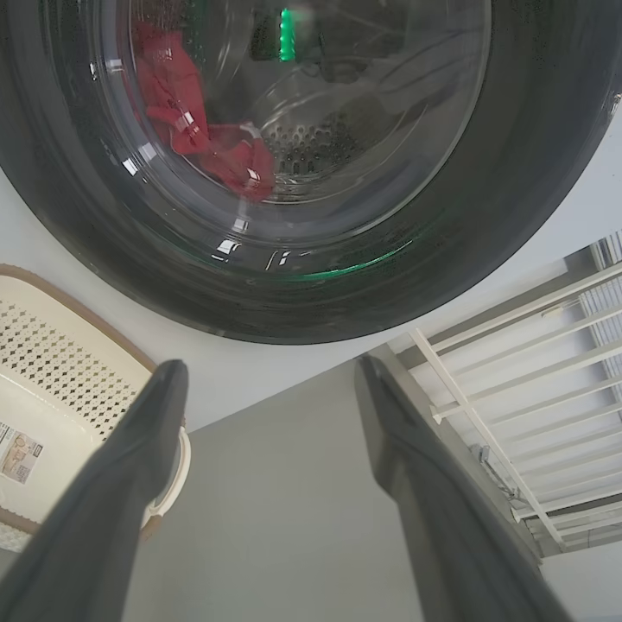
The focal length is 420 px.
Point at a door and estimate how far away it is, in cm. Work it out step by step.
Location: (62, 217)
Edge pixels: (4, 172), (581, 172)
Size in the image = 581 - 4 = 577 px
Real size: about 46.5 cm
Depth = focal length * real size / size in the image = 420 * 46.5 / 577 = 33.8 cm
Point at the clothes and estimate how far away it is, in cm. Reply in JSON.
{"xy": [196, 130], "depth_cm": 43.4}
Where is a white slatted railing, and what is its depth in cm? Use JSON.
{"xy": [580, 363], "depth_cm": 160.9}
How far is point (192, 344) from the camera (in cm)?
51.7
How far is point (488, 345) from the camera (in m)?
1.69
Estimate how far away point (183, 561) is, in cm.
61.0
